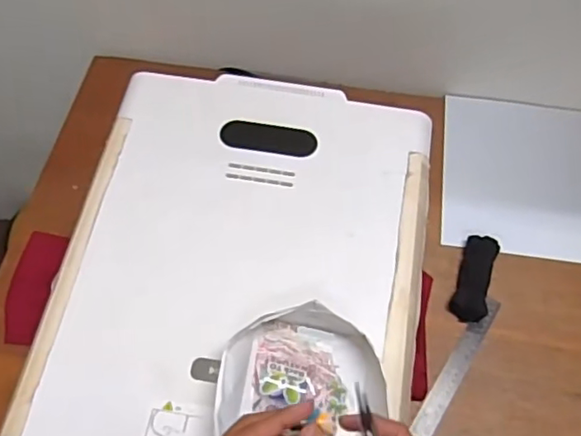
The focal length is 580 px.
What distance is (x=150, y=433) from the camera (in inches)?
22.48

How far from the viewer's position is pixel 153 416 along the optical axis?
1.900 feet

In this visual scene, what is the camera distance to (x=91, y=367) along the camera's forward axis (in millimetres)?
601

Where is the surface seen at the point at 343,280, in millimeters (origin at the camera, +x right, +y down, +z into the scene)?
(62, 72, 664)

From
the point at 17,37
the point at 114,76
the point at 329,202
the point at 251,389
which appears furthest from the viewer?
the point at 17,37

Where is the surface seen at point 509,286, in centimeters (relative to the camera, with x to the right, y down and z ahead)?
(31.6, 9.9, 82.6)

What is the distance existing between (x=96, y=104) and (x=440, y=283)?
0.634 m

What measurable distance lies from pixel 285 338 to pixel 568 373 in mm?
413

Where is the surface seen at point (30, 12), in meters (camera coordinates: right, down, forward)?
(-0.907, -0.713, 2.131)

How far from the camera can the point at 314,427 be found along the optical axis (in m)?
0.409

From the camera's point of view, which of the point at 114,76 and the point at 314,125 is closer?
the point at 314,125

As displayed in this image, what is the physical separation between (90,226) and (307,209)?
25.4 cm

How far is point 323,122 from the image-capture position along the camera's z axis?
75.7cm

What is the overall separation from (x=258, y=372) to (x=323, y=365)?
0.068 meters

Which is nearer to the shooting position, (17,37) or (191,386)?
(191,386)

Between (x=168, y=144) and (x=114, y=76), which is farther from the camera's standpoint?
(x=114, y=76)

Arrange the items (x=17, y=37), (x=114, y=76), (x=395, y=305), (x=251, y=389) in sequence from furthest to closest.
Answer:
(x=17, y=37) → (x=114, y=76) → (x=395, y=305) → (x=251, y=389)

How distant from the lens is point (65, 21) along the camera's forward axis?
2.164 metres

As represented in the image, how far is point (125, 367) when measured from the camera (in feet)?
1.977

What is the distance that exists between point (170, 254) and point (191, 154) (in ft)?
0.442

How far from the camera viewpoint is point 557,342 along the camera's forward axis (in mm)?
819

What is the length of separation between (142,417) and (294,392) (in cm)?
15.5

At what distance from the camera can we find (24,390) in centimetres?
59.3
